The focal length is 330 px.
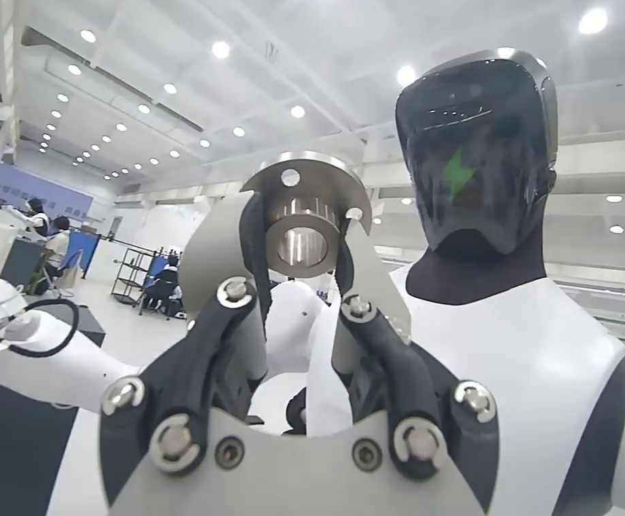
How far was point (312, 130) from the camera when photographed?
6.742m

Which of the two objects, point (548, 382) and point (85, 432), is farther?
point (85, 432)

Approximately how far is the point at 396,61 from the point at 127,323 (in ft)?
18.293

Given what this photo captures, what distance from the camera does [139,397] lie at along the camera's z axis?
7.2 centimetres

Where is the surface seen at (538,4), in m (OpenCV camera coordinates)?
(2.840, -3.143, 3.657)

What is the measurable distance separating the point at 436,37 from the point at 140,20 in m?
4.749

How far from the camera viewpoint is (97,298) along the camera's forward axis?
193.91 inches

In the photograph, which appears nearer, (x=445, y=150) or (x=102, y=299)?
(x=445, y=150)

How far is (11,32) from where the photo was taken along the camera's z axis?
4985 mm

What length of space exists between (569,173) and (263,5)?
5549mm

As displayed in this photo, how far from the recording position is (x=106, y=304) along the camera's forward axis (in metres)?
4.812

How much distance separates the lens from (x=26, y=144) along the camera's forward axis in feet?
21.814

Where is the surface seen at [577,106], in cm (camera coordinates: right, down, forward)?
(405.0, -227.7, 468.3)

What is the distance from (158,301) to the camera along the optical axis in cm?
553.6

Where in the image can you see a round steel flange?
(310,183)

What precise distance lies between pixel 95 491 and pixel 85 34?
7092 mm

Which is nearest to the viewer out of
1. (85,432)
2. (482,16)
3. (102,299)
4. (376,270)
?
(376,270)

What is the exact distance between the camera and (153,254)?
6058 mm
